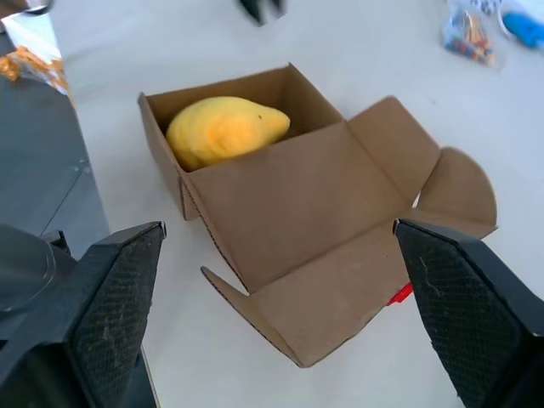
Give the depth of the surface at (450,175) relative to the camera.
Around 24 cm.

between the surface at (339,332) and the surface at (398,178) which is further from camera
The surface at (398,178).

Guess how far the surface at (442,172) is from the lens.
Around 25 cm.

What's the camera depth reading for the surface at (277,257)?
Around 22 cm.

